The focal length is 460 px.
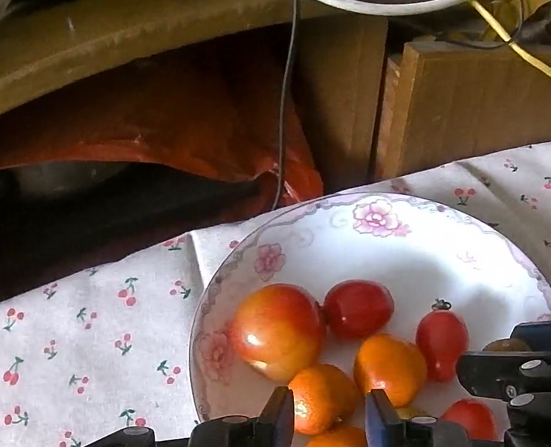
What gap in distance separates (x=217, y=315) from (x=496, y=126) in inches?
9.31

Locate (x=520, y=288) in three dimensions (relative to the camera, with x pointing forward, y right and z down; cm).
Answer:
(20.7, 12.5, 3.0)

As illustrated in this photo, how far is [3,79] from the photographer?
7.75 inches

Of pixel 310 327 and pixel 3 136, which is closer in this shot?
pixel 310 327

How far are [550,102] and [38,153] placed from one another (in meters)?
0.371

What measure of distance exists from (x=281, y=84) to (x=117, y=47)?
0.779 ft

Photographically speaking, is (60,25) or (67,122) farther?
(67,122)

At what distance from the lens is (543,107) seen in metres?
0.290

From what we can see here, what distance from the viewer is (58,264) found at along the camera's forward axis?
0.330 meters

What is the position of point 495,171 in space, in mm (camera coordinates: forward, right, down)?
(298, 155, -42)

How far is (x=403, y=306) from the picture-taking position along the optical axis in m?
0.225

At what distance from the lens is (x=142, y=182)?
362 millimetres

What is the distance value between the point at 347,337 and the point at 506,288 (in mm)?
89

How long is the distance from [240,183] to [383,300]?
0.180 meters

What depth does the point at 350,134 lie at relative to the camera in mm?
395

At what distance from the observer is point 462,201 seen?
11.03 inches

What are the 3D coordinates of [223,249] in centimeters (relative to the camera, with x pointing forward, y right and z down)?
(26.5, -3.0, 1.5)

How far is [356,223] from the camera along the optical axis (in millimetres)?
247

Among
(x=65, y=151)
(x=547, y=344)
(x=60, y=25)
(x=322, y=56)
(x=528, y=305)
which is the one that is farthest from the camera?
(x=322, y=56)

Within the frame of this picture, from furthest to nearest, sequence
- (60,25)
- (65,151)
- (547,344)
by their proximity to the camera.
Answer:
(65,151) → (60,25) → (547,344)

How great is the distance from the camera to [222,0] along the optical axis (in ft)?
0.764

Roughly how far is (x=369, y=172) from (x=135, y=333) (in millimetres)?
245

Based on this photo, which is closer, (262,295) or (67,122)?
(262,295)
